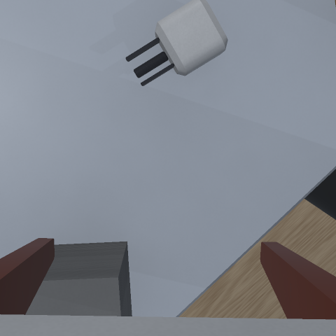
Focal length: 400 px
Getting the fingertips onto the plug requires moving 11mm right, 86mm up and 19mm forward.
